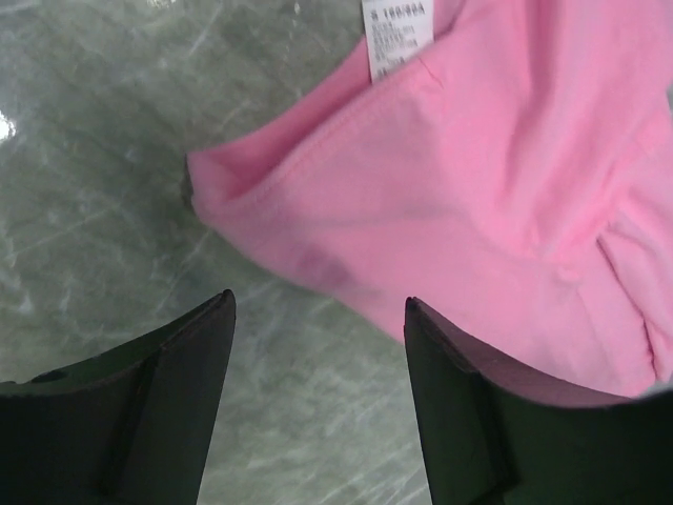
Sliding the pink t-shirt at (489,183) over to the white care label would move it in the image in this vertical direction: up.
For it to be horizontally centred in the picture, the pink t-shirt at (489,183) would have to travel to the left.
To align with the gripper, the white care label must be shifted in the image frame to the left.
